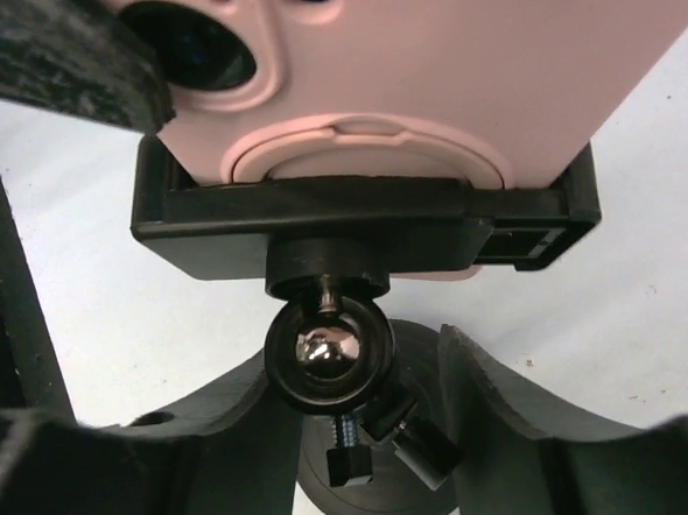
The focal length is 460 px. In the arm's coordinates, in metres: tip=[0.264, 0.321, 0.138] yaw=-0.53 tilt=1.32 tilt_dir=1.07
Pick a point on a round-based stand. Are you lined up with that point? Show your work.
Round-based stand: pixel (394, 503)
Going straight down, the gripper lands at: (374, 334)
Gap right in the image ≈ -0.002 m
Gap up in the image ≈ -0.053 m
Image right, in the arm's axes = (cos(yaw), sin(yaw)) = (cos(-0.53), sin(-0.53)) = (0.863, -0.506)
Image up, in the arm's axes = (-sin(yaw), cos(yaw)) = (0.506, 0.863)
Move = gap right * image right + gap up * image up = -0.002 * (0.863, -0.506) + (-0.053) * (0.506, 0.863) = (-0.029, -0.045) m
Goal = tip + move = (0.264, 0.321) + (-0.029, -0.045) = (0.235, 0.276) m
Length of the move = sqrt((-0.029)^2 + (-0.045)^2) = 0.054 m
Lined up (within 0.02 m)? 0.054 >= 0.02, so no
